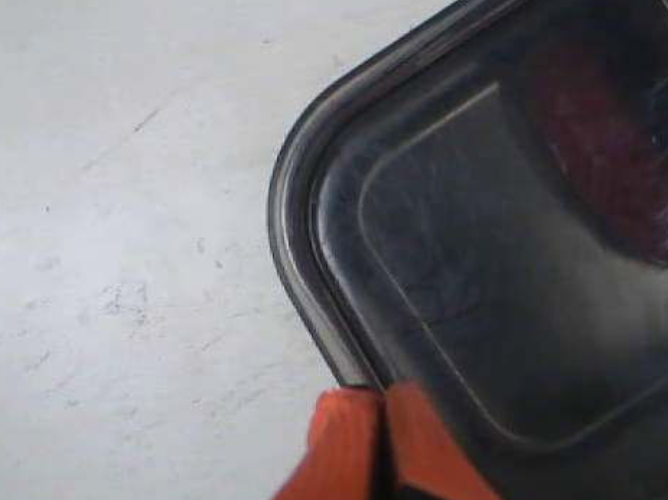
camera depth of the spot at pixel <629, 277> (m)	0.228
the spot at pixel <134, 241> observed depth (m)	0.263
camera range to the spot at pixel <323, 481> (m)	0.085
